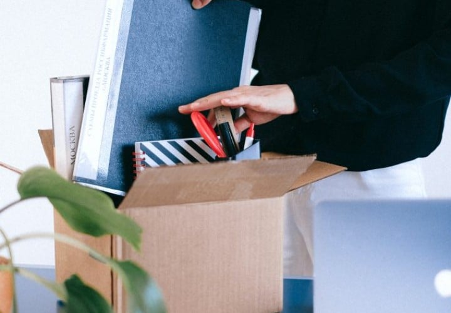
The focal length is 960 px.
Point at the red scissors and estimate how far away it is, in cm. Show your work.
Position in the image: (207, 133)
Opposite edges: (193, 111), (223, 157)
Span in the image = √((223 − 193)² + (157 − 111)²) = 55 px
True span ≈ 10.1 cm
Depth = focal length × true span / span in the image = 960 × 10.1 / 55 = 176.3 cm
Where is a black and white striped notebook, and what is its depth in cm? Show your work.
Position in the image: (171, 153)
Opposite edges: (133, 156), (212, 150)
Span in the image = √((212 − 133)² + (156 − 150)²) = 79 px
True span ≈ 14.5 cm
Depth = focal length × true span / span in the image = 960 × 14.5 / 79 = 176.2 cm
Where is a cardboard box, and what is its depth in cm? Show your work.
Position in the image: (207, 234)
Opposite edges: (59, 279), (342, 169)
Span in the image = √((342 − 59)² + (279 − 169)²) = 304 px
True span ≈ 50.6 cm
Depth = focal length × true span / span in the image = 960 × 50.6 / 304 = 159.8 cm
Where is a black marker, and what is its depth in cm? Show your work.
Position in the image: (228, 139)
Opposite edges: (222, 123), (233, 156)
Span in the image = √((233 − 222)² + (156 − 123)²) = 35 px
True span ≈ 6.4 cm
Depth = focal length × true span / span in the image = 960 × 6.4 / 35 = 175.5 cm
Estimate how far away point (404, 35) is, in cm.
197.9
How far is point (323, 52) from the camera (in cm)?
204.2
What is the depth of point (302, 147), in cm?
208.7
